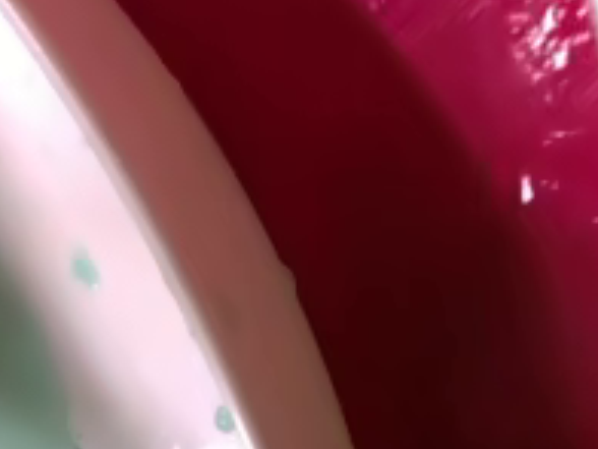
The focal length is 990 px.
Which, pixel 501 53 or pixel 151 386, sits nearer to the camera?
pixel 501 53

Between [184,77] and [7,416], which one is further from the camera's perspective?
[7,416]

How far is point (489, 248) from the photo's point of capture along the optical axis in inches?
3.15

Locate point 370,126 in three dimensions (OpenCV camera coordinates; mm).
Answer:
(6, -8, 85)

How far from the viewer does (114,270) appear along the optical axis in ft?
0.32

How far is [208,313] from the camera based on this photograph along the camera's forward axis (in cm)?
8.5

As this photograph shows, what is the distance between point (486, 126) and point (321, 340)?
26mm

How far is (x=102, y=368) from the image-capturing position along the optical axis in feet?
0.34

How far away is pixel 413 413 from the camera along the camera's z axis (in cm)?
8.8

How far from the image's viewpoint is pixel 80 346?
104mm

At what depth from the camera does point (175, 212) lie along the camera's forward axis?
87mm

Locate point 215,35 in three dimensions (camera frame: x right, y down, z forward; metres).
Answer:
(-0.007, -0.017, 0.093)

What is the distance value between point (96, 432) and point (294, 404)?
0.097 feet

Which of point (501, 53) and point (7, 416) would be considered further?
point (7, 416)

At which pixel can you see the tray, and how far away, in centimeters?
(565, 383), 7.8 centimeters

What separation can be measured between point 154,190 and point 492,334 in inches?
1.23

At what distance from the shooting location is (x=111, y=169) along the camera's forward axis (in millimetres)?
86
